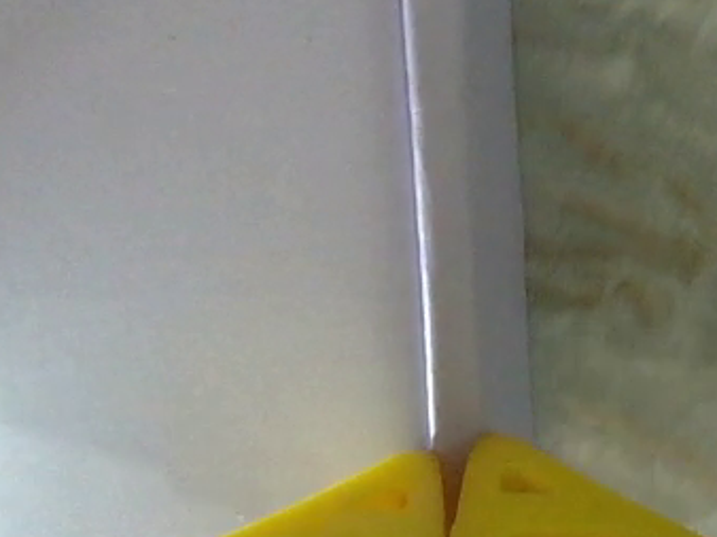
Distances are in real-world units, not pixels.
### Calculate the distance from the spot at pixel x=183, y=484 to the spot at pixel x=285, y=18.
About 0.085 metres apart.

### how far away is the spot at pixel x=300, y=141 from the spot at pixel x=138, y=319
~0.046 metres

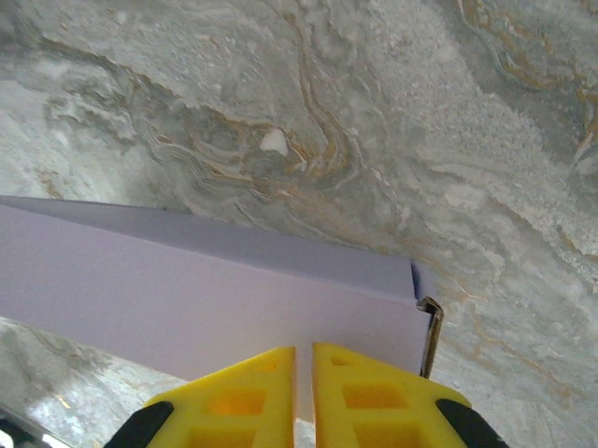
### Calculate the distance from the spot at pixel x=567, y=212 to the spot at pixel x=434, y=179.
About 0.078 metres apart.

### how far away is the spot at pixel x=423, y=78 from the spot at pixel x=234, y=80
~0.136 metres

